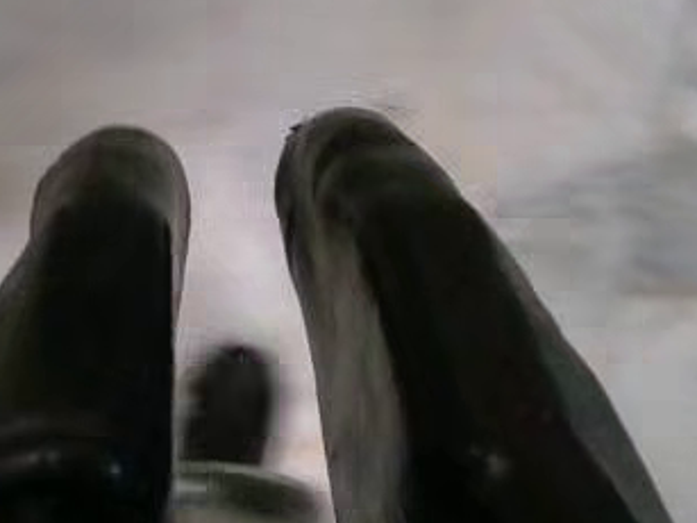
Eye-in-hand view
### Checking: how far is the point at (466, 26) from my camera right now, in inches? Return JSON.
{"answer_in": 27.4}

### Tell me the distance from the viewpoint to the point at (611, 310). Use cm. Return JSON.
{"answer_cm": 71.2}

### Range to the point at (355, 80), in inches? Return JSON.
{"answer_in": 26.7}

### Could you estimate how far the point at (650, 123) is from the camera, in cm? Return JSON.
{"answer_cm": 72.0}

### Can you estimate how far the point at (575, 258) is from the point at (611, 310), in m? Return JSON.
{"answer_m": 0.047}

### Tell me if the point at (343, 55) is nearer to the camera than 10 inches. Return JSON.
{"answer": false}

